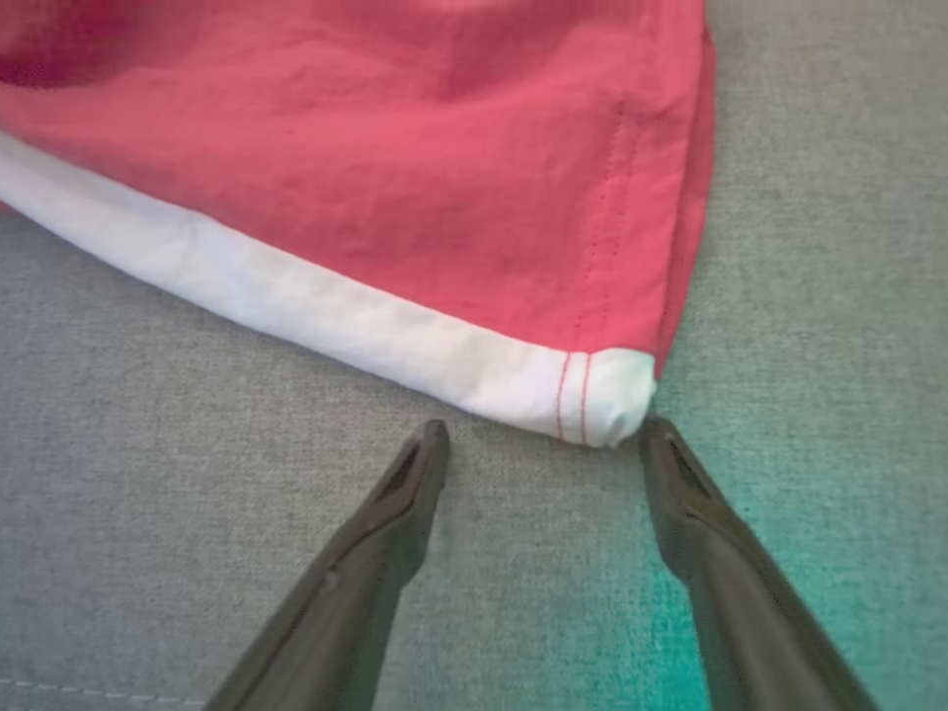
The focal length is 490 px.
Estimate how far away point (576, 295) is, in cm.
10.6
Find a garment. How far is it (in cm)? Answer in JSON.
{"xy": [401, 176], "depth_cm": 10.6}
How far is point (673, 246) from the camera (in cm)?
11.0
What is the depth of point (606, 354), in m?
0.097
